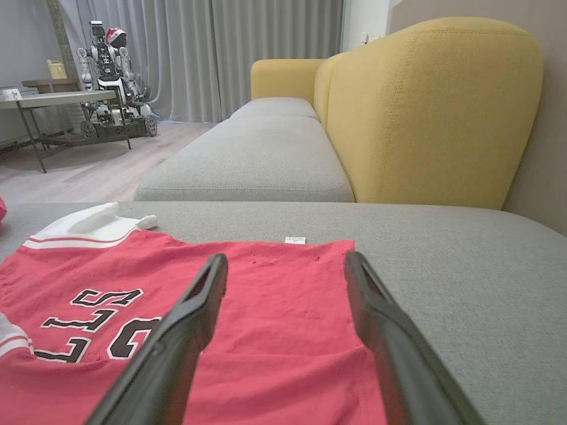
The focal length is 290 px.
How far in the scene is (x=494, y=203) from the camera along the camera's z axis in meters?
0.644

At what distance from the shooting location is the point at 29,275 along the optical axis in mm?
311

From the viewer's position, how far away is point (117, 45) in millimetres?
3197

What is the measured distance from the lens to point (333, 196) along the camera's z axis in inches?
28.03

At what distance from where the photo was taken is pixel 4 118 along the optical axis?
2.113 metres

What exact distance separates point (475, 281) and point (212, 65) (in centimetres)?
394.4

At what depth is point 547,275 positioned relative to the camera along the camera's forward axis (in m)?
0.325

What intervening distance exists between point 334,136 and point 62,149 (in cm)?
251.7

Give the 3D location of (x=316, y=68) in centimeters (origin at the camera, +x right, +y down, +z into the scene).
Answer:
(29.4, -129.5, 272.3)

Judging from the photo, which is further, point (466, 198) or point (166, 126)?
point (166, 126)

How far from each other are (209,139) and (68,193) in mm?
1100

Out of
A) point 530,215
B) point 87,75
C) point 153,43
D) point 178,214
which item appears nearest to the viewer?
point 178,214

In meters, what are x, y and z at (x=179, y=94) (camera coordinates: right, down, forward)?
(-1.318, -1.491, 3.781)

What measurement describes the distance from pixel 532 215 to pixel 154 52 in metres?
4.139

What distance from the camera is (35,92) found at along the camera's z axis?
8.081 ft

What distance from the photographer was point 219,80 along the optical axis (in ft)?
12.145

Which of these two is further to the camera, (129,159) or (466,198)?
(129,159)

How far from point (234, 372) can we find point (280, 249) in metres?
0.153

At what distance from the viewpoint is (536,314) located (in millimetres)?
267

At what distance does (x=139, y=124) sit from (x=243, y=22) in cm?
170.0

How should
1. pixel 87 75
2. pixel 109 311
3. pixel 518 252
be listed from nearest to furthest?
pixel 109 311, pixel 518 252, pixel 87 75

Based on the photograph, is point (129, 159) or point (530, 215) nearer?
point (530, 215)

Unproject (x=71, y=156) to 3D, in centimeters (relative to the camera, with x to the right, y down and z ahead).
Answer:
(-169.3, -45.0, 231.7)
